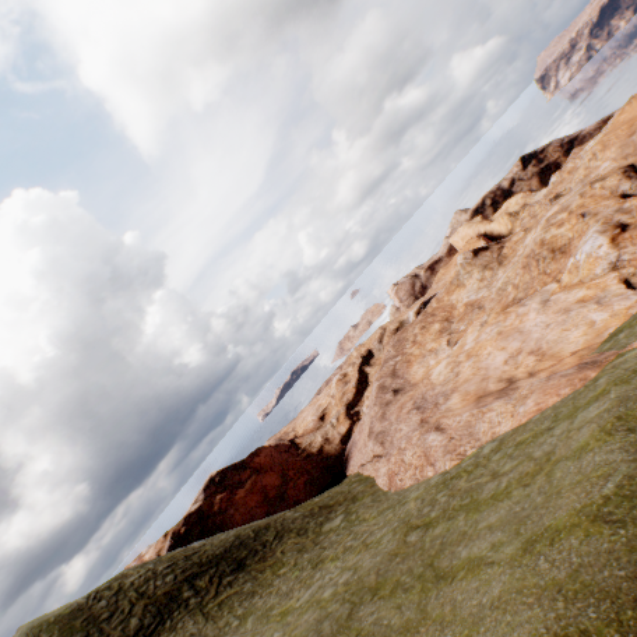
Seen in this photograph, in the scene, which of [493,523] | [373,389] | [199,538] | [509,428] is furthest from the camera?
[373,389]

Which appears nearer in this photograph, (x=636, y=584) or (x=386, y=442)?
(x=636, y=584)

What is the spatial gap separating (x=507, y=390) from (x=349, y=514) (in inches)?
410

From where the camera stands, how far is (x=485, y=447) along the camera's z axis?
59.5 ft

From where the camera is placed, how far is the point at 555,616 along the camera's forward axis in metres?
6.69

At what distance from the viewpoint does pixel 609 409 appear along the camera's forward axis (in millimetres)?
11620

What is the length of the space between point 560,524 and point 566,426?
5.43 m

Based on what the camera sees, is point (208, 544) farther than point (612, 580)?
Yes

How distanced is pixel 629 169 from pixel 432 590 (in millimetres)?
28537

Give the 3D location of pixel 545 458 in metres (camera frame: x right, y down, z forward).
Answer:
(6.37, 4.00, 12.66)

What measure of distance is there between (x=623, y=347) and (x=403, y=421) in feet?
49.4

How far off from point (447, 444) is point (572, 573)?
43.1ft

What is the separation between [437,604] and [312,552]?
41.6 ft

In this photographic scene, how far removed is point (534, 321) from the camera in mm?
24938

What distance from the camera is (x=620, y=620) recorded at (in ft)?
20.1

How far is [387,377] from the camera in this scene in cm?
4069

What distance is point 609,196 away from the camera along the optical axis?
2817 cm

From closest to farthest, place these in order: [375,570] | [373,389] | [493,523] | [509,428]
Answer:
[493,523] < [375,570] < [509,428] < [373,389]

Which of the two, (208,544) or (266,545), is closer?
(266,545)

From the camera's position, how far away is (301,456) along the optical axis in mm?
49622

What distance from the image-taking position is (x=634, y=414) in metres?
10.7

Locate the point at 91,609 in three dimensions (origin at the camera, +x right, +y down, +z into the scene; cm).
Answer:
(-1220, 1570, 2248)

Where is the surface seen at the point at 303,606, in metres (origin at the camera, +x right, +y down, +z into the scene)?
(-0.52, 10.25, 15.18)
